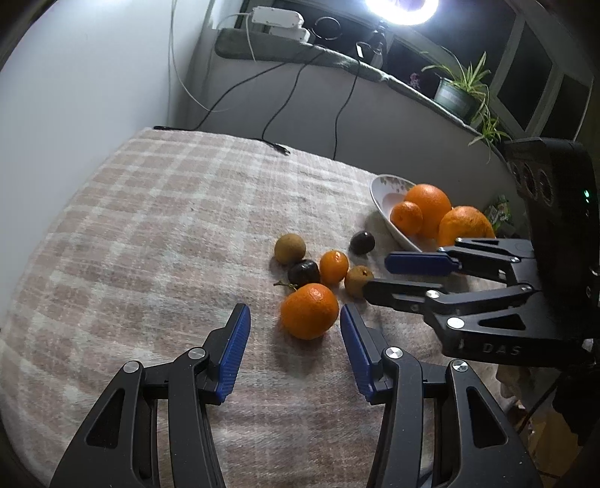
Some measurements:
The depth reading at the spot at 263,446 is 91 millimeters.
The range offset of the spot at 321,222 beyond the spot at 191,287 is 94 millimeters.
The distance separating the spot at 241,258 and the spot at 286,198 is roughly 100 millimeters.
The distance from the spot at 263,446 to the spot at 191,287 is 112 millimeters.
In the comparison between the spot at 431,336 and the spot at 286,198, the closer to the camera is the spot at 431,336.
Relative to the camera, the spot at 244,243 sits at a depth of 189 millimeters.
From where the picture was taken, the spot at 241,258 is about 178 millimeters away.
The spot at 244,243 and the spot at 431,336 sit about 187 millimeters from each other.
